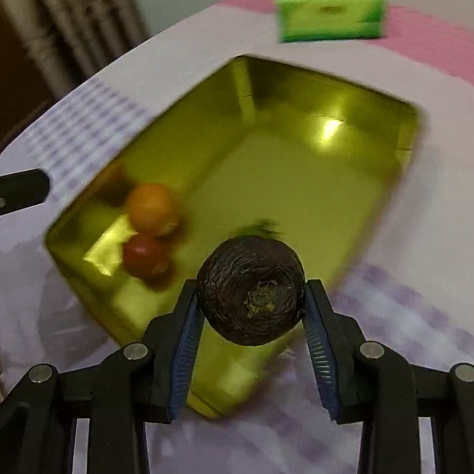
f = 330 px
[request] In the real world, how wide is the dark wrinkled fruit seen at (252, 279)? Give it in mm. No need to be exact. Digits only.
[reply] 37
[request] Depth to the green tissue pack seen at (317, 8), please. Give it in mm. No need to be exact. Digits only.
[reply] 327
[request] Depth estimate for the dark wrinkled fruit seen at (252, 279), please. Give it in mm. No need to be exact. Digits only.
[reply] 109
